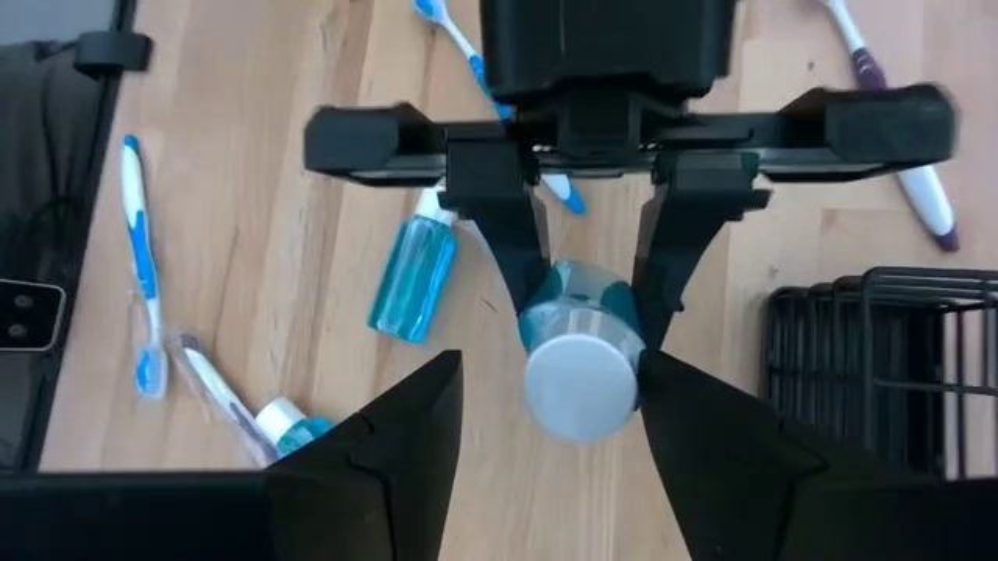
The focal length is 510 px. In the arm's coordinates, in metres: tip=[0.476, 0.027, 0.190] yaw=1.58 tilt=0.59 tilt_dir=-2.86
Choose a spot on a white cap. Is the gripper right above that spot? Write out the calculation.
White cap: at (278, 415)
Where the gripper would land: (550, 368)
Error right in the picture ≈ -0.169 m
Error up in the picture ≈ -0.019 m
Picture right, in the arm's axes = (cos(yaw), sin(yaw)) = (cos(1.58), sin(1.58)) = (-0.009, 1.000)
Picture up, in the arm's axes = (-sin(yaw), cos(yaw)) = (-1.000, -0.009)
Move = error right × picture right + error up × picture up = -0.169 × (-0.009, 1.000) + (-0.019) × (-1.000, -0.009) = (0.021, -0.169) m
Target = tip + move = (0.476, 0.027) + (0.021, -0.169) = (0.497, -0.142) m
Distance to move = √(0.021² + (-0.169)²) = 0.170 m
Lined up (within 0.02 m)? 0.170 ≥ 0.02, so no
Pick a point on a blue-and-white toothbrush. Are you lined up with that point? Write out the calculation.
Blue-and-white toothbrush: at (150, 368)
Where the gripper would land: (550, 368)
Error right in the picture ≈ -0.258 m
Error up in the picture ≈ 0.006 m
Picture right, in the arm's axes = (cos(yaw), sin(yaw)) = (cos(1.58), sin(1.58)) = (-0.009, 1.000)
Picture up, in the arm's axes = (-sin(yaw), cos(yaw)) = (-1.000, -0.009)
Move = error right × picture right + error up × picture up = -0.258 × (-0.009, 1.000) + 0.006 × (-1.000, -0.009) = (-0.004, -0.258) m
Target = tip + move = (0.476, 0.027) + (-0.004, -0.258) = (0.472, -0.231) m
Distance to move = √((-0.004)² + (-0.258)²) = 0.258 m
Lined up (within 0.02 m)? 0.258 ≥ 0.02, so no
